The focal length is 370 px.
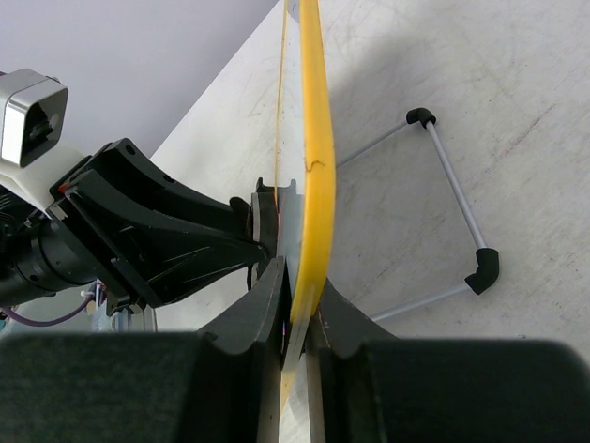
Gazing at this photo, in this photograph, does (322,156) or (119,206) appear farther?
(119,206)

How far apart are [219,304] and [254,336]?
0.973 feet

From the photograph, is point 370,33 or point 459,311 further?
point 370,33

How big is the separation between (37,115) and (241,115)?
1.173 feet

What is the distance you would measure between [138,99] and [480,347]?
81.0 centimetres

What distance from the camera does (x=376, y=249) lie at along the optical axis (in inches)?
10.25

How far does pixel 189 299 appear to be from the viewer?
0.397m

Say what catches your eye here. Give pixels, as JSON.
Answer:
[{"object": "thin grey wire bracket", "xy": [455, 186]}]

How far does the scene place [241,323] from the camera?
83 mm

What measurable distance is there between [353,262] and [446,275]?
0.232 ft

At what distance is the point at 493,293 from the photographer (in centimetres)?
19.6

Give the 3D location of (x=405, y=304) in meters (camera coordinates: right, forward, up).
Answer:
(0.069, 0.225, -0.051)

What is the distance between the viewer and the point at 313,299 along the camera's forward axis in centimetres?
8.6

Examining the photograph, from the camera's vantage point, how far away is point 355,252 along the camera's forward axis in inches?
10.71

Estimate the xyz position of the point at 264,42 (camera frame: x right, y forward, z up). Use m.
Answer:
(-0.053, 0.626, 0.305)

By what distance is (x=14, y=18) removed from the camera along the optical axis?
0.601 metres

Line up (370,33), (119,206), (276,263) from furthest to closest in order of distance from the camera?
(370,33) > (119,206) > (276,263)

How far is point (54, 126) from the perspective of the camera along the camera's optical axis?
0.223 metres
